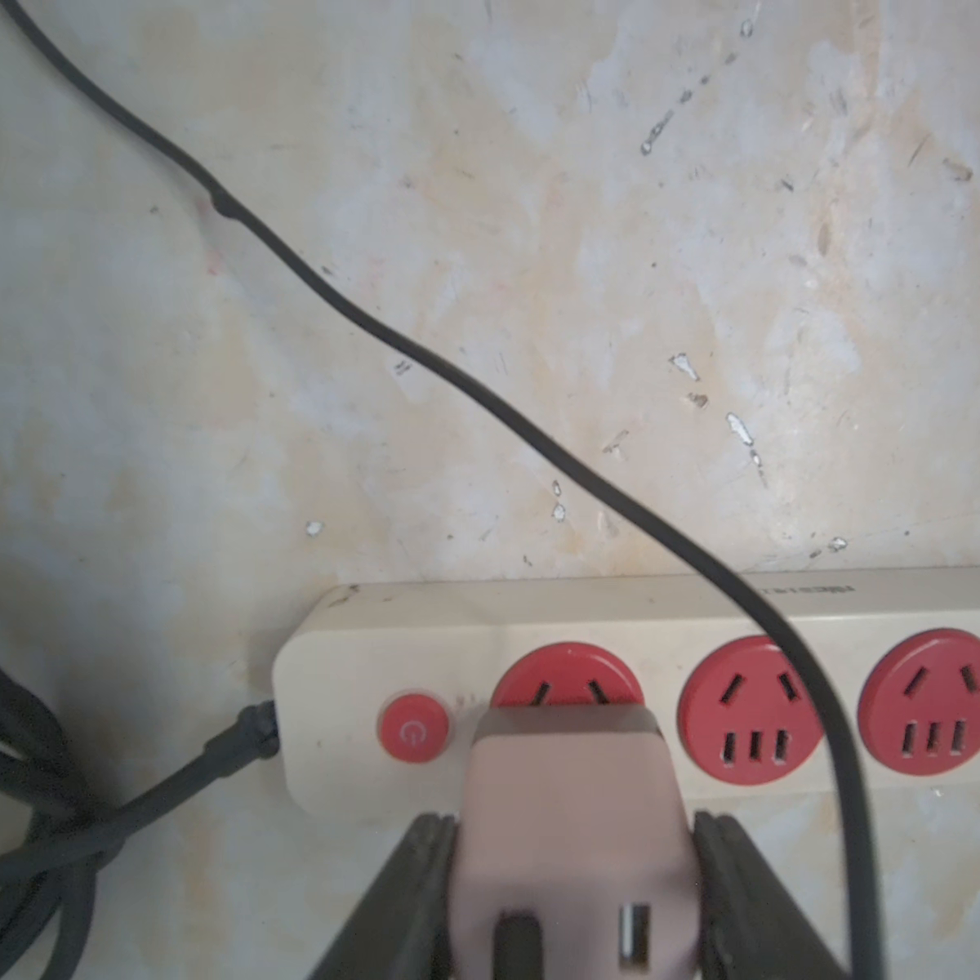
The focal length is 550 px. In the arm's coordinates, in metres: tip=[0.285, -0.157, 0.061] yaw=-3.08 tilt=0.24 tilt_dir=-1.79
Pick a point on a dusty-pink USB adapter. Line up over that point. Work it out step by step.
Dusty-pink USB adapter: pixel (562, 781)
Where the gripper would land: (555, 826)
Error right in the image ≈ 0.001 m
Error up in the image ≈ 0.011 m
Image right, in the arm's axes = (cos(yaw), sin(yaw)) = (cos(-3.08), sin(-3.08)) = (-0.998, -0.062)
Image up, in the arm's axes = (-sin(yaw), cos(yaw)) = (0.062, -0.998)
Move = error right × image right + error up × image up = 0.001 × (-0.998, -0.062) + 0.011 × (0.062, -0.998) = (0.000, -0.011) m
New position = tip + move = (0.285, -0.157) + (0.000, -0.011) = (0.285, -0.168) m
Length of the move = √(0.000² + (-0.011)²) = 0.011 m
Lined up before moving (within 0.02 m)? 0.011 < 0.02, so yes
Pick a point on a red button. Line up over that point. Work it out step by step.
Red button: pixel (413, 729)
Where the gripper would land: (555, 826)
Error right in the image ≈ -0.028 m
Error up in the image ≈ 0.003 m
Image right, in the arm's axes = (cos(yaw), sin(yaw)) = (cos(-3.08), sin(-3.08)) = (-0.998, -0.062)
Image up, in the arm's axes = (-sin(yaw), cos(yaw)) = (0.062, -0.998)
Move = error right × image right + error up × image up = -0.028 × (-0.998, -0.062) + 0.003 × (0.062, -0.998) = (0.028, -0.001) m
New position = tip + move = (0.285, -0.157) + (0.028, -0.001) = (0.313, -0.158) m
Length of the move = √(0.028² + (-0.001)²) = 0.028 m
Lined up before moving (within 0.02 m)? 0.028 ≥ 0.02, so no
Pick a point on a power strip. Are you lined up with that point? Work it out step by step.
Power strip: pixel (858, 605)
Where the gripper would land: (555, 826)
Error right in the image ≈ 0.073 m
Error up in the image ≈ 0.022 m
Image right, in the arm's axes = (cos(yaw), sin(yaw)) = (cos(-3.08), sin(-3.08)) = (-0.998, -0.062)
Image up, in the arm's axes = (-sin(yaw), cos(yaw)) = (0.062, -0.998)
Move = error right × image right + error up × image up = 0.073 × (-0.998, -0.062) + 0.022 × (0.062, -0.998) = (-0.071, -0.026) m
New position = tip + move = (0.285, -0.157) + (-0.071, -0.026) = (0.214, -0.183) m
Length of the move = √((-0.071)² + (-0.026)²) = 0.076 m
Lined up (within 0.02 m)? 0.076 ≥ 0.02, so no
